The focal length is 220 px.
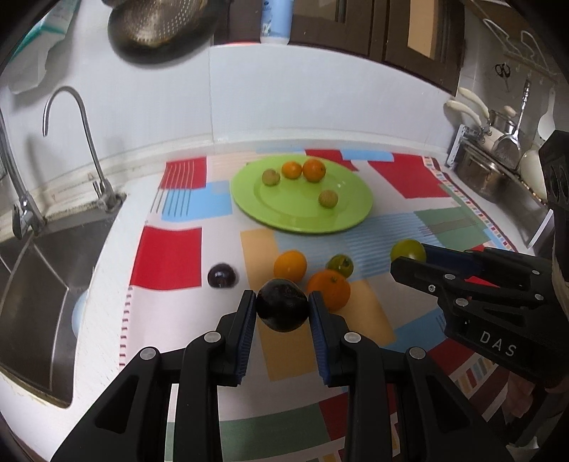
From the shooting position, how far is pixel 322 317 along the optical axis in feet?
0.289

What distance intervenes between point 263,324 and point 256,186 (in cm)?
21.7

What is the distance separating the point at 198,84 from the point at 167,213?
0.248 metres

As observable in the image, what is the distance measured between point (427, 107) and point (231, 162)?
0.543m

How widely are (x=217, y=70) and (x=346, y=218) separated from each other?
34.5cm

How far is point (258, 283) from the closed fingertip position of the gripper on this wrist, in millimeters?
92

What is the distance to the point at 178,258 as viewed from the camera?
233 millimetres

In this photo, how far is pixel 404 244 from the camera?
0.143 m

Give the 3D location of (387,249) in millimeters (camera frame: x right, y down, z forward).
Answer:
(139, 11, 263)

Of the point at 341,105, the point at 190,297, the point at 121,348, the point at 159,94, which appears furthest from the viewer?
the point at 341,105

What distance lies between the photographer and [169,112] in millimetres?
325

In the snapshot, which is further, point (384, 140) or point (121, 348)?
point (384, 140)

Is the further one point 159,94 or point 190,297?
point 159,94

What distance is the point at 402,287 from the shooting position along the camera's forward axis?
220 millimetres

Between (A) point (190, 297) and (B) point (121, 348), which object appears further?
(A) point (190, 297)

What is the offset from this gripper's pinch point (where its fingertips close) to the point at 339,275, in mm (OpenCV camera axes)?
(53, -4, 63)

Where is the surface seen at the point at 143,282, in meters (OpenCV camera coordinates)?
(-0.147, 0.044, 0.196)

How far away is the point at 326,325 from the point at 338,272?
132 millimetres

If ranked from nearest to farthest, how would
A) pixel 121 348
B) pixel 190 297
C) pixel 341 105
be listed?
pixel 121 348
pixel 190 297
pixel 341 105

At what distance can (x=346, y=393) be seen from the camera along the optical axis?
142 millimetres

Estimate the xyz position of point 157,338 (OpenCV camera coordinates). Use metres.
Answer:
(-0.114, 0.089, 0.163)

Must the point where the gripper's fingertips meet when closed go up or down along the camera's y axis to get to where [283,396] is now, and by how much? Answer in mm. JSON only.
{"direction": "down", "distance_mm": 89}

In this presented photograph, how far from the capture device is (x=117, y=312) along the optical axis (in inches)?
6.94

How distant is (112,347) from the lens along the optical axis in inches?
5.80

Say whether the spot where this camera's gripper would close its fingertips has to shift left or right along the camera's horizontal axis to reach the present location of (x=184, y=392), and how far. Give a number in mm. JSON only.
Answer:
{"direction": "left", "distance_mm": 27}

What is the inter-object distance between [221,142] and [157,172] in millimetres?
149

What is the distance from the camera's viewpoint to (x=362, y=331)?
184mm
